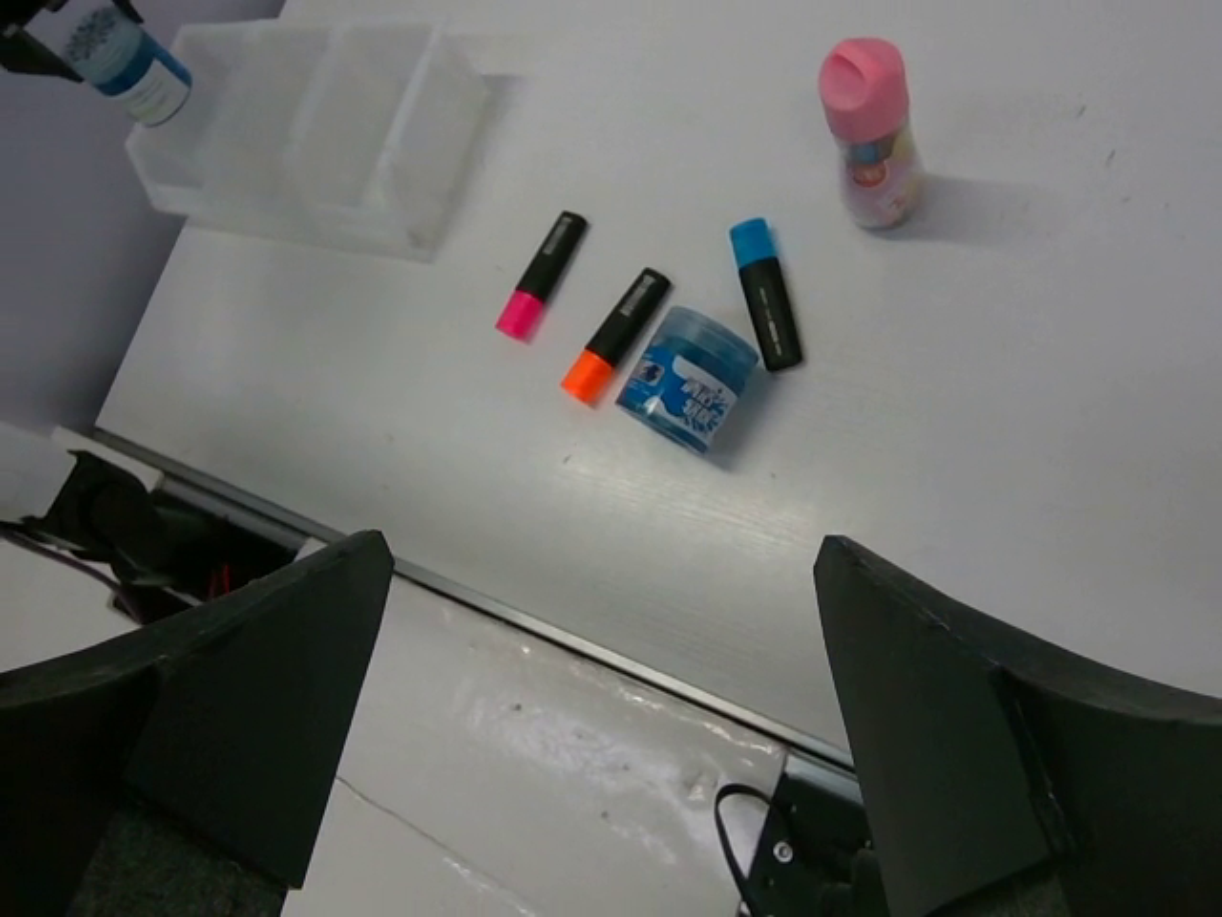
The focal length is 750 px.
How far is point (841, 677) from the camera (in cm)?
13.1
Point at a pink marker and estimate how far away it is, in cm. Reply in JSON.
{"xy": [524, 310], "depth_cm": 55.7}
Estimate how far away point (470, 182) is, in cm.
63.2
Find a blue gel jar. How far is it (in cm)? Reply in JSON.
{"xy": [684, 386], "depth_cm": 43.4}
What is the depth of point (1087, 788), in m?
0.060
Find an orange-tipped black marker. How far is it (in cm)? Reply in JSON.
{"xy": [587, 381], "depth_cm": 51.8}
